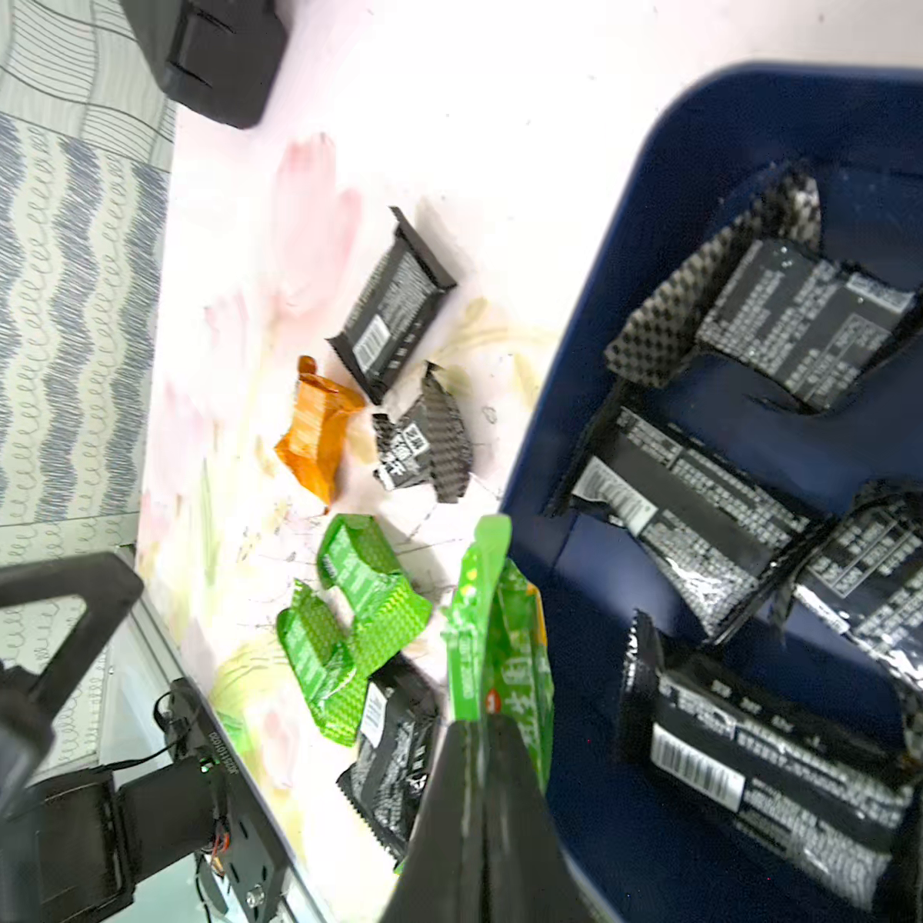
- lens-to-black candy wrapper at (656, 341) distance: 153 mm
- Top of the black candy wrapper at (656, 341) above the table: 37 mm
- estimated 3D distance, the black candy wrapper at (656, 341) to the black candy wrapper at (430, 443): 98 mm
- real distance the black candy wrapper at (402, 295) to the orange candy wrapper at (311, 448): 103 mm
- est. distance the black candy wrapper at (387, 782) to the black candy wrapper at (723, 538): 203 mm
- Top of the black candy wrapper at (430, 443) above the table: 33 mm
